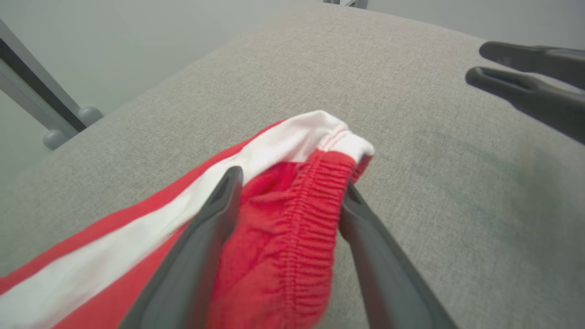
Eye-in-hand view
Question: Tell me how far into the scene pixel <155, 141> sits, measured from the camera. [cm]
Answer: It's about 21 cm away.

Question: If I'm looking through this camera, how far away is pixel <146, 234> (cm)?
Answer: I'd estimate 11 cm.

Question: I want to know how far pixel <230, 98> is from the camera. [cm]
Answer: Looks like 24 cm.

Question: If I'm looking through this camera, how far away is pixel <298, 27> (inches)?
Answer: It's about 13 in away.

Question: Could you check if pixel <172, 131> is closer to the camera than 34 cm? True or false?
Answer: True

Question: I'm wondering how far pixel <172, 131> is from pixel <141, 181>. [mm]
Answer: Estimated: 57 mm.

